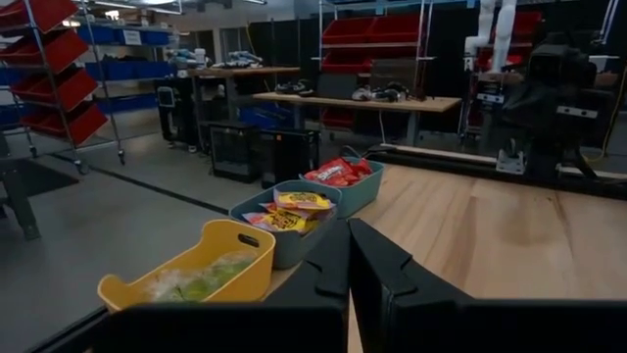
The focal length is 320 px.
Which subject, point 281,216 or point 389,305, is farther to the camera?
point 281,216

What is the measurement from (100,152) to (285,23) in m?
3.044

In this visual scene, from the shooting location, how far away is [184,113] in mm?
3894

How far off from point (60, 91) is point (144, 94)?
4.895 ft

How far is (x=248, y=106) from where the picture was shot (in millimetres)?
3630

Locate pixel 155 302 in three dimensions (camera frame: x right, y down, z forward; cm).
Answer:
(-14.1, 10.8, 27.7)

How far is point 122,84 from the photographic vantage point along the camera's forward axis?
4.399 m

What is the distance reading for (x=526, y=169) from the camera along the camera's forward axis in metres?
0.645

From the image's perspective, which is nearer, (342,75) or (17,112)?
(342,75)

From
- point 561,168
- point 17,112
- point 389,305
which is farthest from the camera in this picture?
point 17,112

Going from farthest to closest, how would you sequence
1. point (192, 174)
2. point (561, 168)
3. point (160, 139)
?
point (160, 139)
point (192, 174)
point (561, 168)

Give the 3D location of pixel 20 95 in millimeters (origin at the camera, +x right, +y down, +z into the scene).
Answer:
(-3097, -877, 3293)

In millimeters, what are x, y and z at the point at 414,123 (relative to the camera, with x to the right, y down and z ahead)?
(856, -486, 2735)

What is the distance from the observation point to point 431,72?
11.152 ft

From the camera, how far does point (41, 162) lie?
3619 millimetres

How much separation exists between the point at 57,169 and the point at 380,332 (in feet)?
14.294

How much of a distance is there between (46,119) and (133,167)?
3.533ft

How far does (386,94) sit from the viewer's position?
8.493 ft

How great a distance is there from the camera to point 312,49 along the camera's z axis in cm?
437.6

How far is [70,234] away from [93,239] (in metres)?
0.205

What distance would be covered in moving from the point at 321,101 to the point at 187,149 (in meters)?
2.252

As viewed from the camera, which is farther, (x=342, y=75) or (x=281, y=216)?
(x=342, y=75)

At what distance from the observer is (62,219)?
2.297 metres
